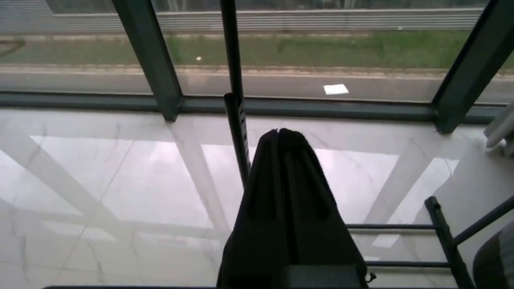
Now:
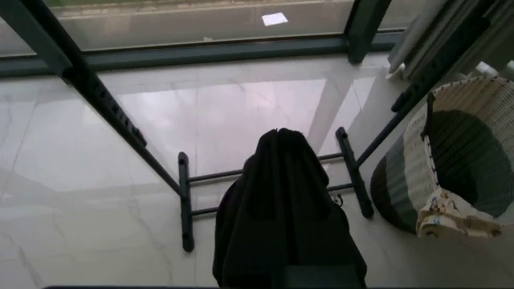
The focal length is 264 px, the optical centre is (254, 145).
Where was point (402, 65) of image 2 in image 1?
[503, 141]
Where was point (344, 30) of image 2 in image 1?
[432, 99]
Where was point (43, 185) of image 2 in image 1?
[129, 206]
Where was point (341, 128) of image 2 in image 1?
[432, 198]
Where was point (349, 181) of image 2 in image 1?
[444, 260]
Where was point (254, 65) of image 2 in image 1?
[336, 123]
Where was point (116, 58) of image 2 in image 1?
[209, 104]
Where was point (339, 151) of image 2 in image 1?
[429, 222]
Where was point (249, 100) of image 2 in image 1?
[329, 156]
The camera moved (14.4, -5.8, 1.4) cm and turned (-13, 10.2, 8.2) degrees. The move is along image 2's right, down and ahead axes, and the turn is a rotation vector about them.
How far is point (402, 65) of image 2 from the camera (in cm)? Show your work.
Same point in image 1: (503, 141)
Lens distortion: small
With the camera's turn undone = (503, 141) rotated by (13, -10.2, -8.2) degrees = (427, 55)
Parallax in x = 427 - 402 = 25 px
Pixels from centre = 427 - 254 = 173 px
Depth = (focal length * move right - pixels from centre * move ahead) / parallax = (264 * 14.4 - 173 * 1.4) / 25 = (3801.6 - 242.2) / 25 = 3559.4 / 25 = 142.4 cm
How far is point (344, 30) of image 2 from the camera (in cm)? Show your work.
Same point in image 1: (432, 99)
Lens distortion: small
With the camera's turn undone = (432, 99) rotated by (13, -10.2, -8.2) degrees = (369, 20)
Parallax in x = 369 - 344 = 25 px
Pixels from centre = 369 - 254 = 115 px
Depth = (focal length * move right - pixels from centre * move ahead) / parallax = (264 * 14.4 - 115 * 1.4) / 25 = (3801.6 - 161) / 25 = 3640.6 / 25 = 145.6 cm
